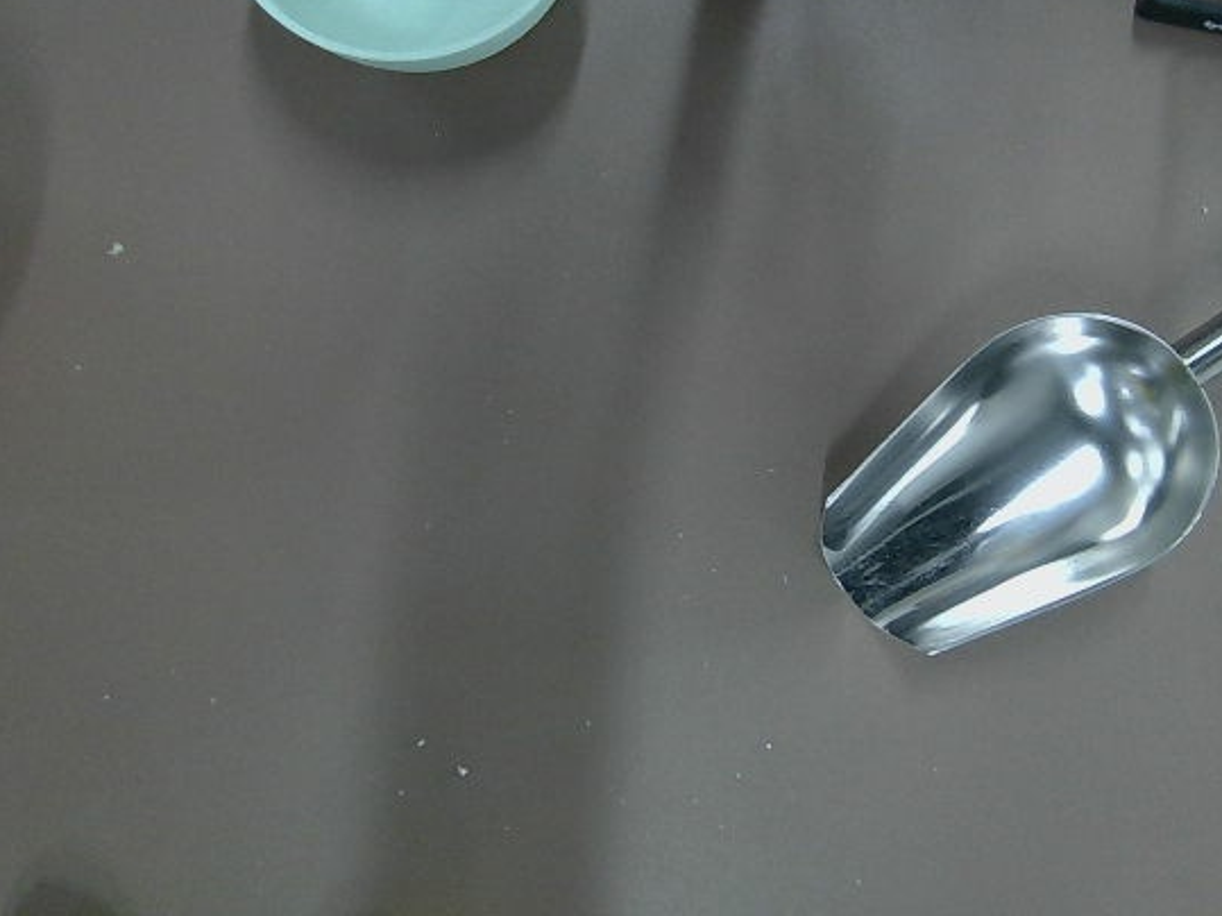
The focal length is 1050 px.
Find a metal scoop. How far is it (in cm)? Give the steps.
Location: (1023, 488)
Opposite edges: (1090, 314), (1185, 537)
Apparent size = √((1185 - 1090)² + (537 - 314)²) = 242 px
True size ≈ 8.6 cm
Depth = focal length · true size / apparent size = 1050 · 8.6 / 242 = 37.3 cm
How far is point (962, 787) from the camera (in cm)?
40.3
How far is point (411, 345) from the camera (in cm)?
41.4
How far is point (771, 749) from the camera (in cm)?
40.3
